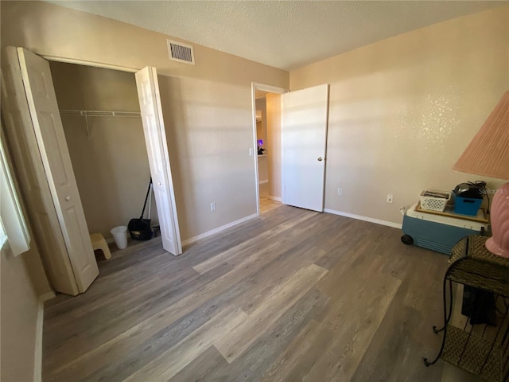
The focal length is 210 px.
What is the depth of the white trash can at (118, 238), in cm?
267.2
